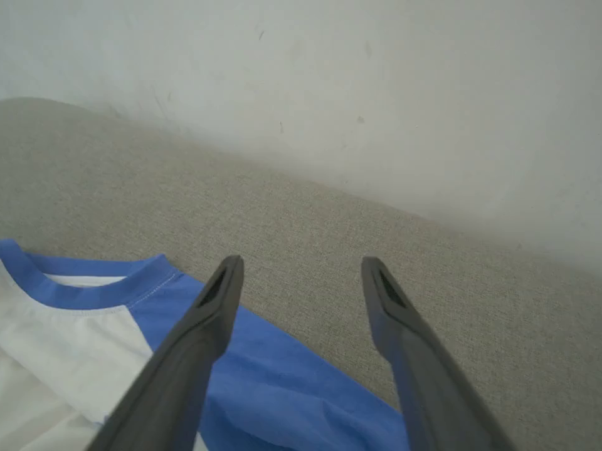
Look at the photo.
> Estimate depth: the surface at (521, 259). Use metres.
~0.324 m
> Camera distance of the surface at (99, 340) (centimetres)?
~23.8 cm
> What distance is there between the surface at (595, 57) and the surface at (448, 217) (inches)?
~9.3 in
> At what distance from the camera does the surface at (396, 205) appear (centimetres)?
~47.3 cm
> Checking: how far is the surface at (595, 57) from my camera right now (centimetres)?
~26.2 cm
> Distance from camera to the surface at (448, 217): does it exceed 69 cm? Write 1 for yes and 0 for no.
0
